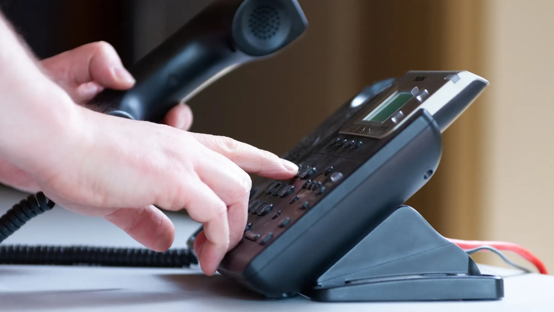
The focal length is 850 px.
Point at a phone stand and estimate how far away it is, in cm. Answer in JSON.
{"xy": [405, 267], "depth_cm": 58.6}
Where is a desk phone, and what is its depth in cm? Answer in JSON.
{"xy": [362, 204], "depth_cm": 57.1}
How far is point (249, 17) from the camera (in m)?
0.738
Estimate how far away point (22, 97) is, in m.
0.497
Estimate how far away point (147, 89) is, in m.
0.774
